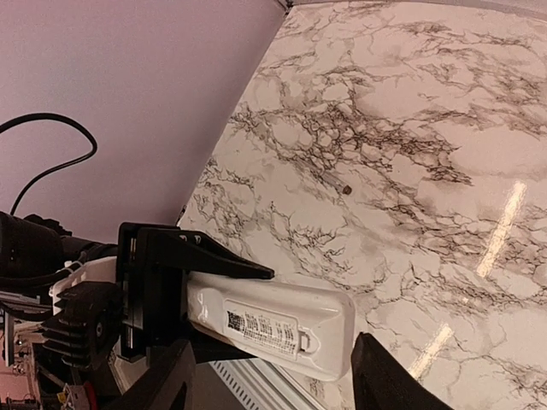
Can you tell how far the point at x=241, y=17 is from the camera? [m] 0.661 m
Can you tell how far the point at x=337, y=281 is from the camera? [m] 0.418 m
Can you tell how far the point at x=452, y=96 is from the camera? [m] 0.360 m
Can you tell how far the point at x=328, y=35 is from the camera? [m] 0.551 m
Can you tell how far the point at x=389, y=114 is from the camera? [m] 0.425 m
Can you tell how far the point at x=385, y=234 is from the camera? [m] 0.389 m
